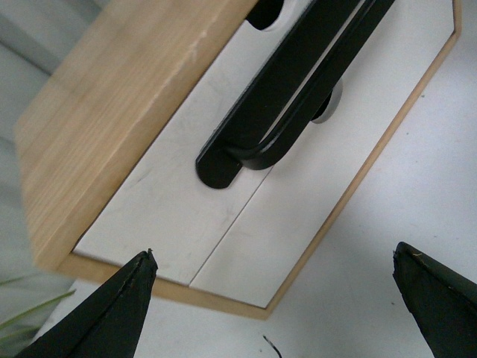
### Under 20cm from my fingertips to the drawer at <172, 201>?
Yep

